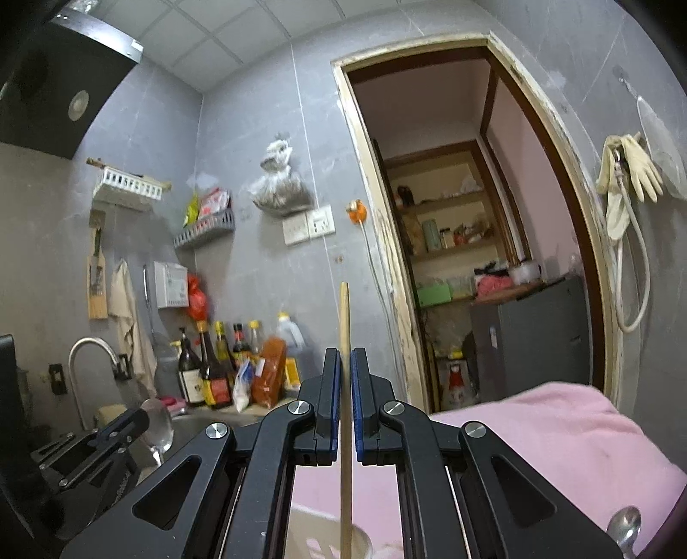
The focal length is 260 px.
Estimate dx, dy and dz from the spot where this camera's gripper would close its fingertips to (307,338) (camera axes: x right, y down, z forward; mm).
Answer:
(-105, 121, 675)

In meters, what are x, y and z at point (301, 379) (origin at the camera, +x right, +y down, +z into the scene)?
(-0.110, 0.256, 0.703)

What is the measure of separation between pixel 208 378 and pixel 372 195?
0.732 metres

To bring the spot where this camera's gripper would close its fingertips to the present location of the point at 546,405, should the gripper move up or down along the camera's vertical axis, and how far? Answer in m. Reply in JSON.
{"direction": "down", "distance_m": 0.140}

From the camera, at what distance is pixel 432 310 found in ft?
6.336

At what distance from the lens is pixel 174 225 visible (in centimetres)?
90.0

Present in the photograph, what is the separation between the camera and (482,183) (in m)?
1.763

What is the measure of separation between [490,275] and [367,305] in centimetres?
129.3

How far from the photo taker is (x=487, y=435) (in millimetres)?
58

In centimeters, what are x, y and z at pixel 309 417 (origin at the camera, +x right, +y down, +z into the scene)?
(-1.0, 4.1, 7.6)

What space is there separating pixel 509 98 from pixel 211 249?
169.5cm

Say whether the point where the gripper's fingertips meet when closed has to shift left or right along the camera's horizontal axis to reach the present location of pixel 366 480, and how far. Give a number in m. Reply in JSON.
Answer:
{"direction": "right", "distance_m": 0.031}

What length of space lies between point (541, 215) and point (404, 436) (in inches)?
64.40

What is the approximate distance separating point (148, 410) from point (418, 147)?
2286 millimetres

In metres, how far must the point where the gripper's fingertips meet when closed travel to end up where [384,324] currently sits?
0.623

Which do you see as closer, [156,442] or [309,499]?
[156,442]

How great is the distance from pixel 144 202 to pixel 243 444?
3.147 ft

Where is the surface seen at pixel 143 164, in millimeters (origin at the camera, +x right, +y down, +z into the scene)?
(-786, -490, 747)

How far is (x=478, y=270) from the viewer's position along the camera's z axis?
1778mm

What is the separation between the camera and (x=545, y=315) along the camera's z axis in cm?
86.6

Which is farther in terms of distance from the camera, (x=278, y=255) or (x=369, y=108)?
(x=369, y=108)

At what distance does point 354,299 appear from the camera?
0.765 metres

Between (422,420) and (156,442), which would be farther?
(156,442)

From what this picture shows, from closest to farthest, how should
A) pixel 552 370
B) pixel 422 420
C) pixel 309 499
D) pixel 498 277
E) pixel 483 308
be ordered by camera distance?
1. pixel 422 420
2. pixel 309 499
3. pixel 552 370
4. pixel 483 308
5. pixel 498 277

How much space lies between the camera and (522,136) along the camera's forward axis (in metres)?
1.019

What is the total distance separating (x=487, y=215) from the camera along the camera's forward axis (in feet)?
6.026

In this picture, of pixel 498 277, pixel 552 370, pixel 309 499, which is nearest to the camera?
pixel 309 499
